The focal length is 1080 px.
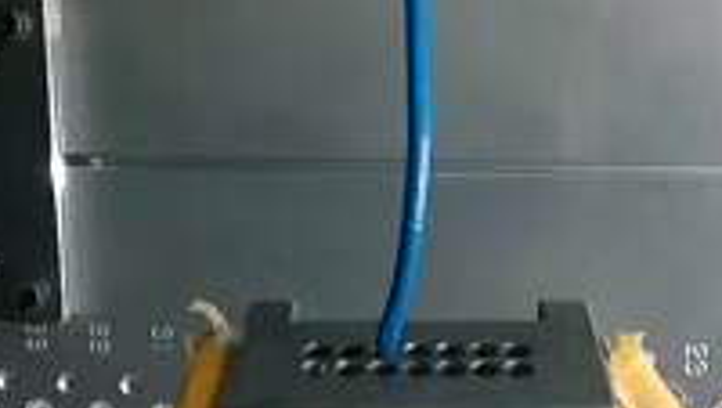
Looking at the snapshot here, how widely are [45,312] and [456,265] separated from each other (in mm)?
125

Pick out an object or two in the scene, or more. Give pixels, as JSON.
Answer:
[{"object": "cable", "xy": [413, 84]}]

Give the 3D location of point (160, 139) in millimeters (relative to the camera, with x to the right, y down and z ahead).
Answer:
(-59, -19, 324)

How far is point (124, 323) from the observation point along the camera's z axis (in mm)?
335

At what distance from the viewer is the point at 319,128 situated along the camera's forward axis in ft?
1.037

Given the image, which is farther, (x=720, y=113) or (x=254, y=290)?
(x=254, y=290)

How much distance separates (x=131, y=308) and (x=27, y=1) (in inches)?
3.75

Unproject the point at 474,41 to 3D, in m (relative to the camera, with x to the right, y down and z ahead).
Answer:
(0.032, -0.046, 0.305)

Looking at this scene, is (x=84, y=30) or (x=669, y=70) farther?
(x=84, y=30)

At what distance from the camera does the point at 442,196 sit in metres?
0.314

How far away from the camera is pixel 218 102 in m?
0.319

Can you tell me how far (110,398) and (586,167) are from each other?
16.2 cm

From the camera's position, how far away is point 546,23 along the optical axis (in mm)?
301

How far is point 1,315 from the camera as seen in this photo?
0.335 metres

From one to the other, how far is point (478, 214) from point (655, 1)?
7.7 centimetres

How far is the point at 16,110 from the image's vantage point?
32.5 centimetres

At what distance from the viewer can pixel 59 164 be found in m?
0.328
